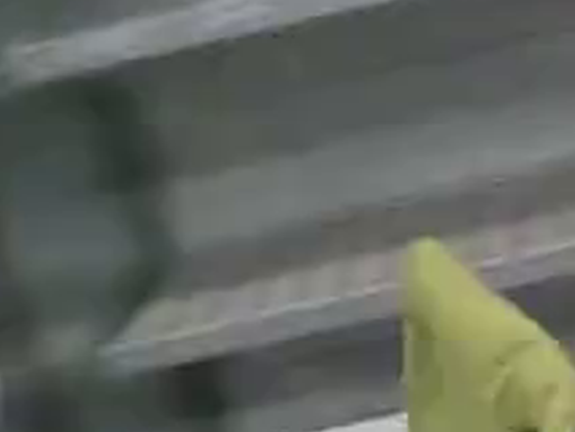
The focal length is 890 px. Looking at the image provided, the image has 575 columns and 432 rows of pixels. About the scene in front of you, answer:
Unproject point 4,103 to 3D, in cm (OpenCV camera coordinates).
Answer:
(-28.5, -11.6, 102.7)

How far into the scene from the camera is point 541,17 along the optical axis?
1.172m

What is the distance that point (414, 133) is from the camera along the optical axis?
122.3cm

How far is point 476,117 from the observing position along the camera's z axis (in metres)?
1.213

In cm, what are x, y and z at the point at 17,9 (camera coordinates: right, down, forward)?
(-28.4, -22.5, 107.6)

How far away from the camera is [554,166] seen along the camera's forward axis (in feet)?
4.014

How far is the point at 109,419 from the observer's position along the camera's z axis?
1062mm

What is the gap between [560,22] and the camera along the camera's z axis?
3.840ft

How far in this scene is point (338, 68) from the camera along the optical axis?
1210 mm

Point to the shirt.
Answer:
(473, 368)

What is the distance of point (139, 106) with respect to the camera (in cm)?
124.0
